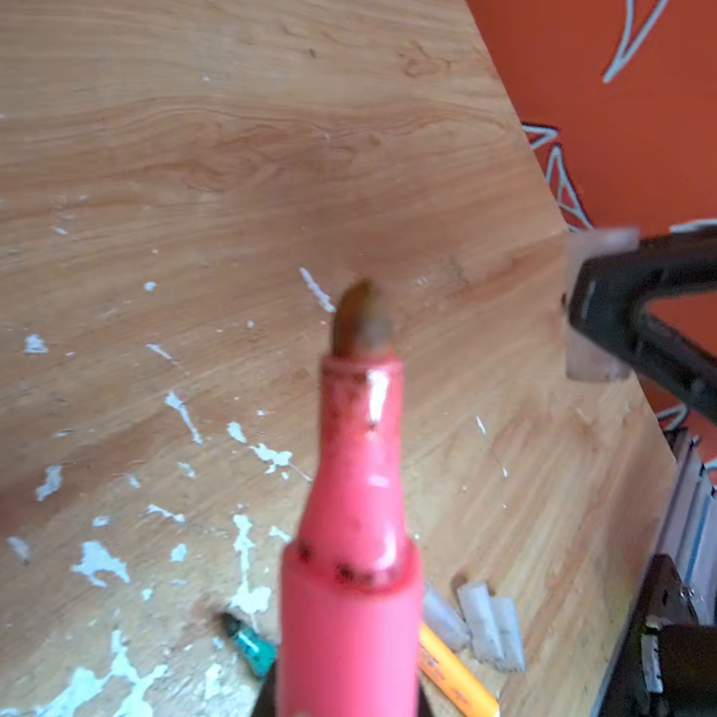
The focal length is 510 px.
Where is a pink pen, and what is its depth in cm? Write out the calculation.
Pixel: (349, 563)
Edges: (282, 570), (422, 577)
Size in the image = √((422 − 282)² + (577 − 570)²) = 140 px
Actual size ≈ 1.4 cm
Distance = focal length × actual size / size in the image = 510 × 1.4 / 140 = 5.1 cm
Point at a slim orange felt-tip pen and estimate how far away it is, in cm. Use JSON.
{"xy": [441, 664], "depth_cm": 23.9}
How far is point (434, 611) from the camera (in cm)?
24.9
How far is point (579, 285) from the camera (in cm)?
12.5
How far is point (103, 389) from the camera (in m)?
0.188
